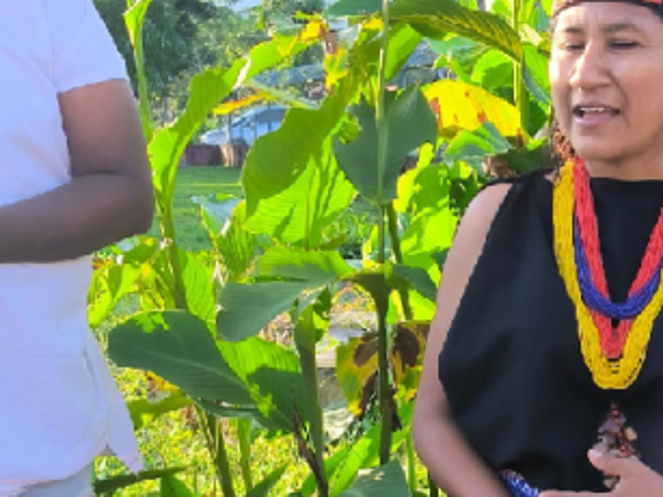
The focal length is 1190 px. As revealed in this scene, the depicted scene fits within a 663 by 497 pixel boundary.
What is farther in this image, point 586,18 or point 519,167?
point 519,167

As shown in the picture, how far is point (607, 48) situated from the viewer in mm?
1358

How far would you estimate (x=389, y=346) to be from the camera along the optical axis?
1.93 meters

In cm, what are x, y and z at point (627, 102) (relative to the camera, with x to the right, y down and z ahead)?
(34, -17, 135)

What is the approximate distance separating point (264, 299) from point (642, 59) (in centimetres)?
57

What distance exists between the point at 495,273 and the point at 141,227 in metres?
0.47

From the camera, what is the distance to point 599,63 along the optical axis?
135cm

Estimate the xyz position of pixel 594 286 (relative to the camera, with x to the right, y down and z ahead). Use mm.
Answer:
(312, 44, 1408)

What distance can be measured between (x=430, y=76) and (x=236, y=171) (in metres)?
16.7

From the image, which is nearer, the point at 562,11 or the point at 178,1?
the point at 562,11

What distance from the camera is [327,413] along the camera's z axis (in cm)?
418

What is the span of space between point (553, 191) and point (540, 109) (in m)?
0.43

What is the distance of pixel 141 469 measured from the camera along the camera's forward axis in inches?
74.5

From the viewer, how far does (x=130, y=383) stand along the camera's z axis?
12.8 feet

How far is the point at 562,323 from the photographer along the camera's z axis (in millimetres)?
1411

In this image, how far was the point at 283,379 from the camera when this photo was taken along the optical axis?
6.06ft

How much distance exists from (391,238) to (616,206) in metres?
0.46

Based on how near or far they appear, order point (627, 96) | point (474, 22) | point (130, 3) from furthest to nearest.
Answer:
point (130, 3) → point (474, 22) → point (627, 96)

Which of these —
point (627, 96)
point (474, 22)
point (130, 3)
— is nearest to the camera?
point (627, 96)

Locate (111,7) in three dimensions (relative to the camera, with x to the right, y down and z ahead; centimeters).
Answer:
(-354, -386, 1882)

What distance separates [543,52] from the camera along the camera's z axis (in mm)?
1776

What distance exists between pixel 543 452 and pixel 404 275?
33 centimetres
